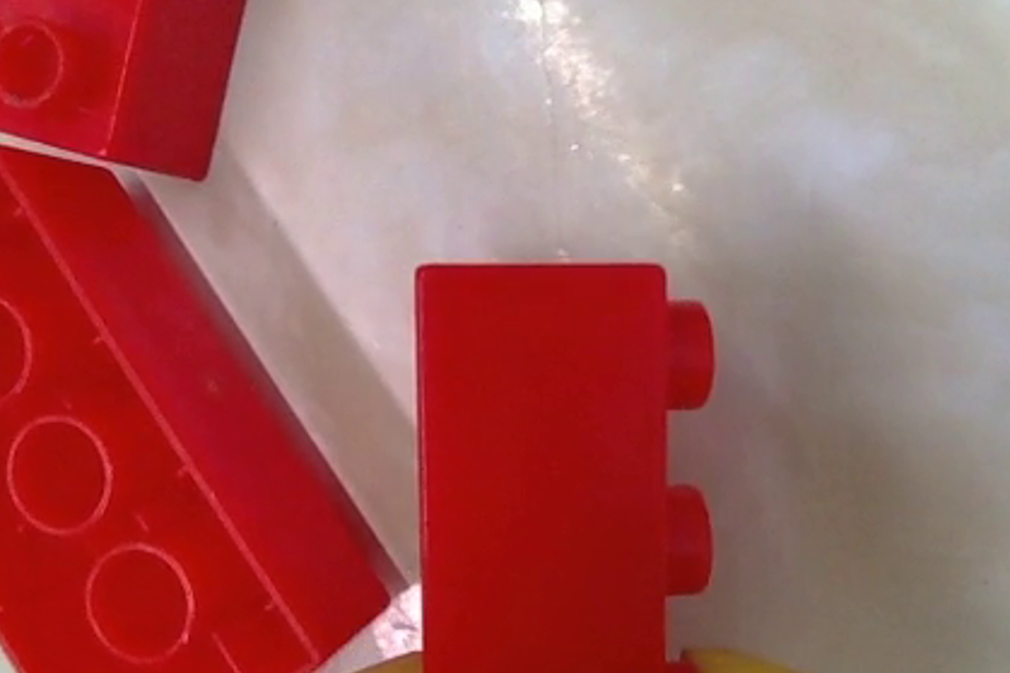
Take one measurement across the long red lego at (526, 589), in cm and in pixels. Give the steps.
True size ~ 2.2 cm
Edge pixels: (425, 589), (697, 589)
Size in pixels = 697 - 425 = 272 px
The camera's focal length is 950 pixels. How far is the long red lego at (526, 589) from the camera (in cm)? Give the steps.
Depth = focal length * true size / size in pixels = 950 * 2.2 / 272 = 7.7 cm
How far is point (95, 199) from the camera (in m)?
0.109
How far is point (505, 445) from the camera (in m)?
0.071
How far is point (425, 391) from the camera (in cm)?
7.1
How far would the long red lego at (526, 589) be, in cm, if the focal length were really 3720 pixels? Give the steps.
Depth = focal length * true size / size in pixels = 3720 * 2.2 / 272 = 30.1 cm
